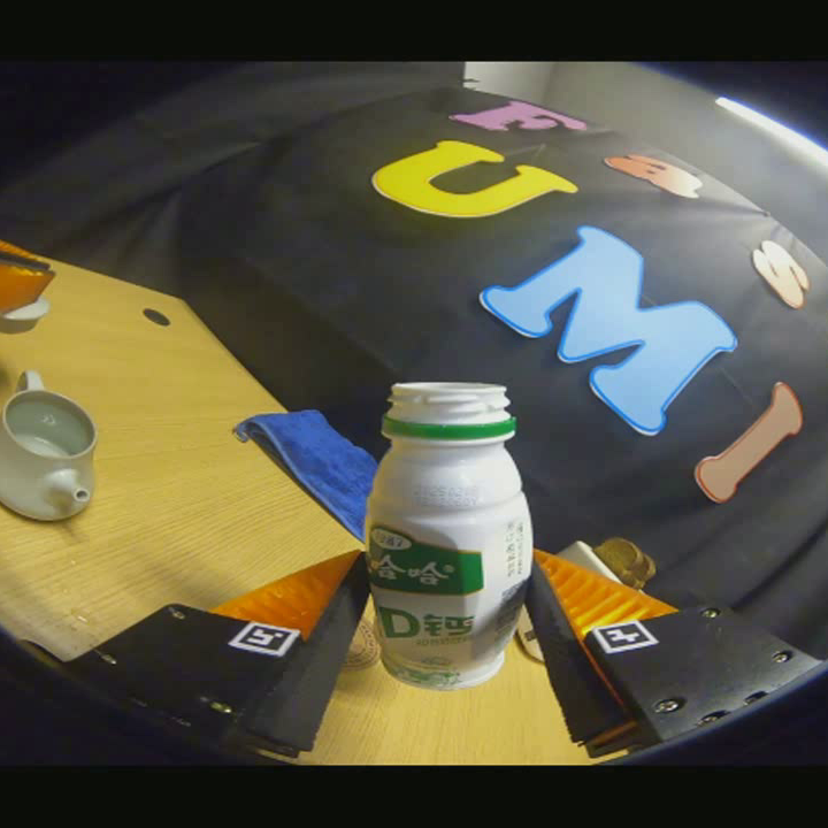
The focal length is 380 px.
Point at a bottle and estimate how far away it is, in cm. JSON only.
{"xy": [446, 527], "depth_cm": 11.0}
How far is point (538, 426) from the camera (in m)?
0.52
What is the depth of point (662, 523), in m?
0.51
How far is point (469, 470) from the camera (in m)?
0.11
